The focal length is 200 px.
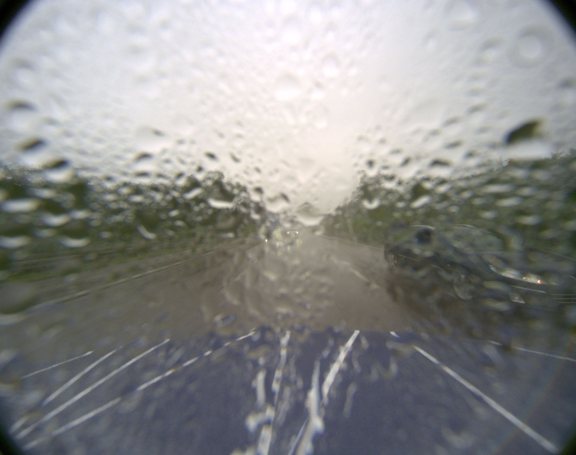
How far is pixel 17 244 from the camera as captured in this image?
463 inches

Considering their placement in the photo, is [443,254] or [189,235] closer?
[443,254]

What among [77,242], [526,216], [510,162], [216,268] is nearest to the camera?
[526,216]

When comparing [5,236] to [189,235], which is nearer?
[5,236]

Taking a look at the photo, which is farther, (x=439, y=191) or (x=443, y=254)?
(x=439, y=191)

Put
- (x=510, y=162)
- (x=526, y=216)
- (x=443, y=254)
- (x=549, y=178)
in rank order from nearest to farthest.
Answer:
(x=443, y=254) → (x=526, y=216) → (x=549, y=178) → (x=510, y=162)

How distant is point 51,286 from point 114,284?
8.10 ft

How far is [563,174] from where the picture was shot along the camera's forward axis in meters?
20.9

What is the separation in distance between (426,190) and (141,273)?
49.5m

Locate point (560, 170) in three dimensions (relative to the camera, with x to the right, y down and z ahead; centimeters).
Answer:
(2967, -648, 2210)

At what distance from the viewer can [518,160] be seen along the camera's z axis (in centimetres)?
2865

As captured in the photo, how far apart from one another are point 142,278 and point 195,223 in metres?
52.3

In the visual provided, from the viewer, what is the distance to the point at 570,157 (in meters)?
21.7

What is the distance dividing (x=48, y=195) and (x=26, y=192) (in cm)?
401

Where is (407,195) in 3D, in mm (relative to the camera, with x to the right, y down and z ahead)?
(30987, -9032, 52808)

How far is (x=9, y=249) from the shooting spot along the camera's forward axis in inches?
428

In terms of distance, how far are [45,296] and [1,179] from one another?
67.7 m

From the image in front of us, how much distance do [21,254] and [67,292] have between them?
8064 mm

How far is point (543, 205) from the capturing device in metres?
5.75

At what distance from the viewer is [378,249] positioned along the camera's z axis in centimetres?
734

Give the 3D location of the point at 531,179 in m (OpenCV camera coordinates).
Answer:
(28.89, -5.93, 24.11)

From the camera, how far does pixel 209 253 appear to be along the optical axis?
1493cm

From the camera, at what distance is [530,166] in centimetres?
2788
